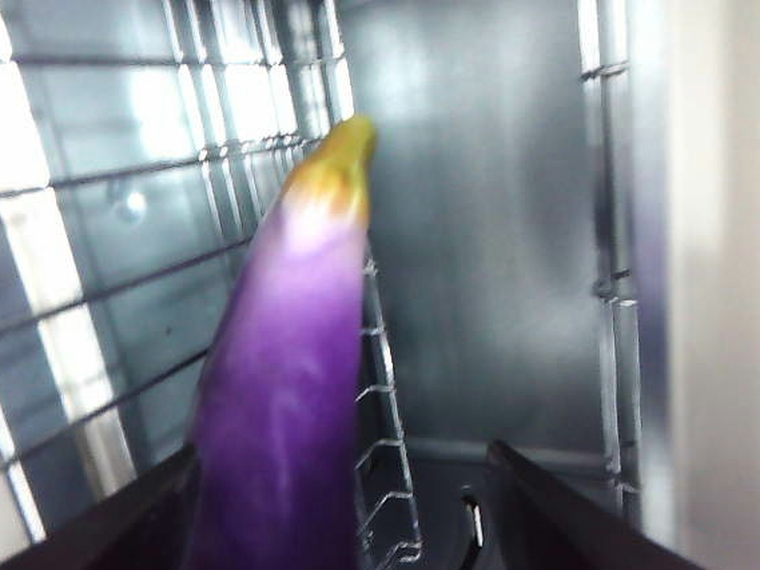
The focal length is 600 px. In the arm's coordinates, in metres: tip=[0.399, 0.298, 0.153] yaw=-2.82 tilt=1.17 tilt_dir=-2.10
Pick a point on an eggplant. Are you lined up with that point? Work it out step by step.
Eggplant: at (279, 374)
Where the gripper would land if lowered vertically: (332, 463)
Error right in the picture: about -0.009 m
Error up in the picture: about 0.018 m
Picture right, in the arm's axes = (cos(yaw), sin(yaw)) = (cos(-2.82), sin(-2.82)) = (-0.949, -0.316)
Picture up, in the arm's axes = (-sin(yaw), cos(yaw)) = (0.316, -0.949)
Move = error right * picture right + error up * picture up = -0.009 * (-0.949, -0.316) + 0.018 * (0.316, -0.949) = (0.014, -0.014) m
Goal = tip + move = (0.399, 0.298) + (0.014, -0.014) = (0.413, 0.284) m
Length of the move = sqrt(0.014^2 + (-0.014)^2) = 0.01980 m
Lined up (within 0.02 m)? 0.01980 < 0.02, so yes
